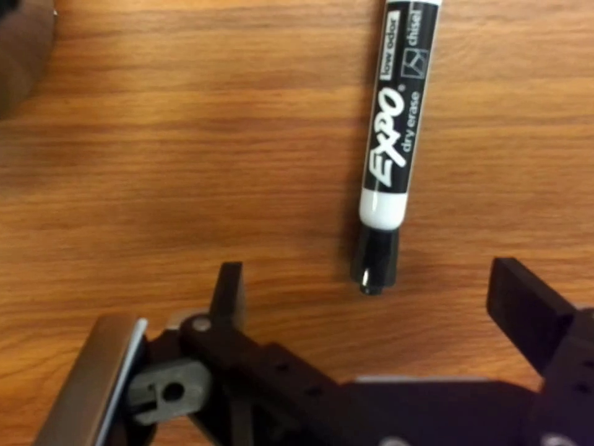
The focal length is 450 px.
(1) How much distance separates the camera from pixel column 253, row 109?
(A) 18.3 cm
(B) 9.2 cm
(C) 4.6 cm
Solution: (A) 18.3 cm
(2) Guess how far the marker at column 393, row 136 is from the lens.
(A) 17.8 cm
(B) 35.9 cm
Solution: (A) 17.8 cm
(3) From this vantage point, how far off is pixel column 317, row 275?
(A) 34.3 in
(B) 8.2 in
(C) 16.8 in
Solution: (B) 8.2 in
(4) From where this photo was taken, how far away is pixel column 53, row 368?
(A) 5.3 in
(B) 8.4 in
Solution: (B) 8.4 in
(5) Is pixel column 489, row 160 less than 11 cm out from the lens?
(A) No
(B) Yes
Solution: (A) No
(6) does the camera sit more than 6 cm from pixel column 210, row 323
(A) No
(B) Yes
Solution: (B) Yes
